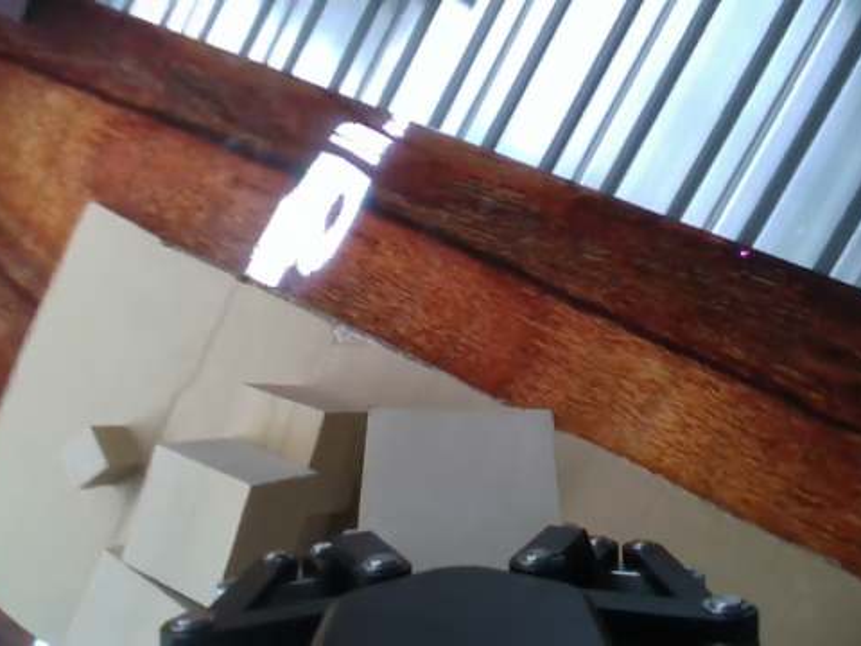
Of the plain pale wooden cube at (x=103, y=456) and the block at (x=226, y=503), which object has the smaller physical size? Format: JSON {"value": "plain pale wooden cube"}
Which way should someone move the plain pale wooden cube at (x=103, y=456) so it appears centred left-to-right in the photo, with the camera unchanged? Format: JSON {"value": "right"}
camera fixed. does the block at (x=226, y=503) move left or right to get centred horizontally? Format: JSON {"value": "right"}
